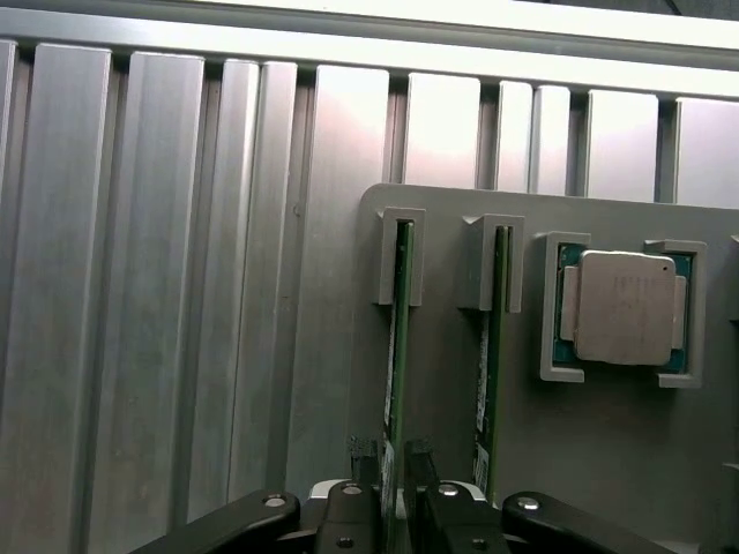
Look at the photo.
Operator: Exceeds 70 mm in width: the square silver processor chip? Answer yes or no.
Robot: no
